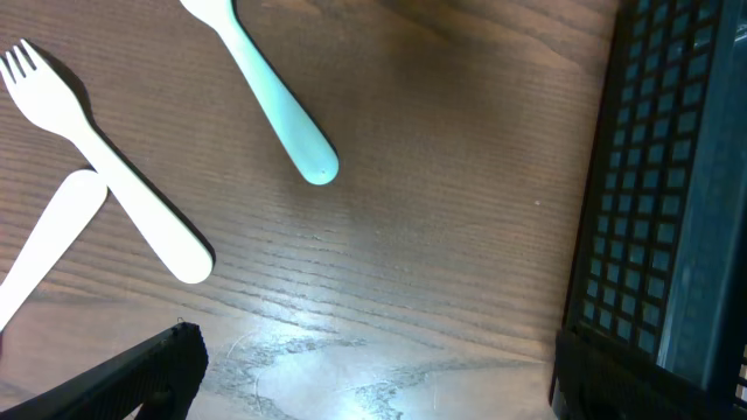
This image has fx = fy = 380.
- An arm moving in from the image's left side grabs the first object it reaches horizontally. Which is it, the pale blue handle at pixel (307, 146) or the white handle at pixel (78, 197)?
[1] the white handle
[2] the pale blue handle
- [1] the white handle
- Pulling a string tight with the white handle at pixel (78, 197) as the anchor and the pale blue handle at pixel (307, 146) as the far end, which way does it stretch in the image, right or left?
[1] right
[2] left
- [1] right
